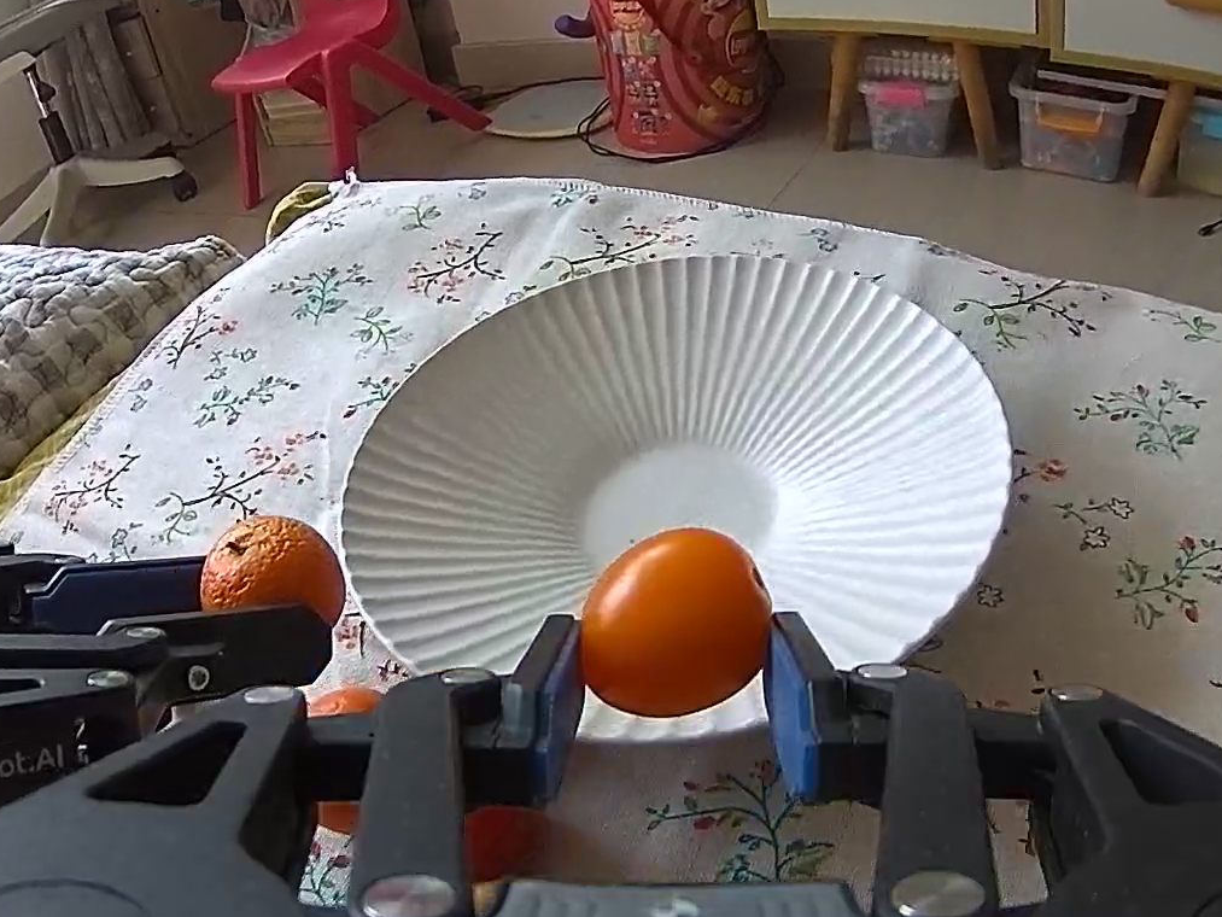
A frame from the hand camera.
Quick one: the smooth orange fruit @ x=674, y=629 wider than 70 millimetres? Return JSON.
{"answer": false}

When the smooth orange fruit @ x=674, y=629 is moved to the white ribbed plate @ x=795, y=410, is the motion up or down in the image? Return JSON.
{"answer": "up"}

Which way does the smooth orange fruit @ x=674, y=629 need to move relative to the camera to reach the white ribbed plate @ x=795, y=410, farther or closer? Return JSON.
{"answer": "farther"}

